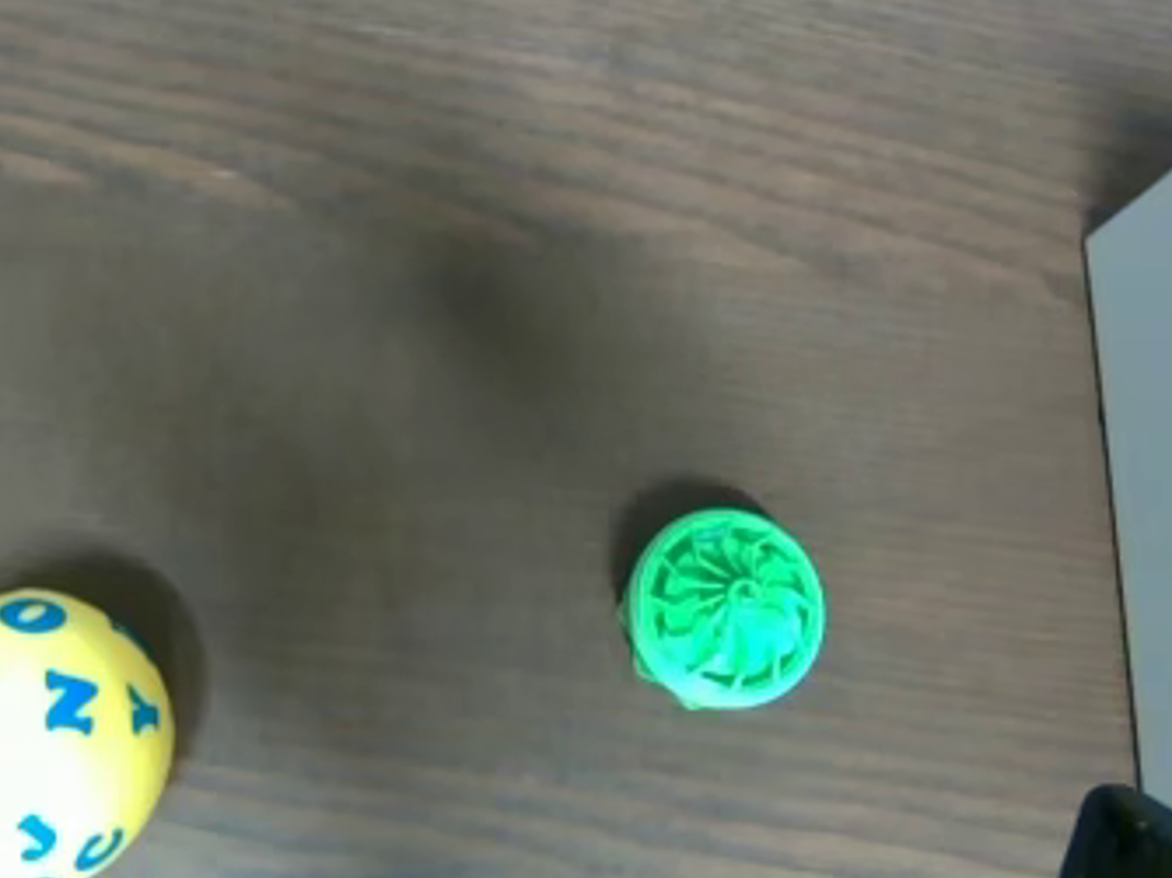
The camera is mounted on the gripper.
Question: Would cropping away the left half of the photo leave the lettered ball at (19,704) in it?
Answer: no

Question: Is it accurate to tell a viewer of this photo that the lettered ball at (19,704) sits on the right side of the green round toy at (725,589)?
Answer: no

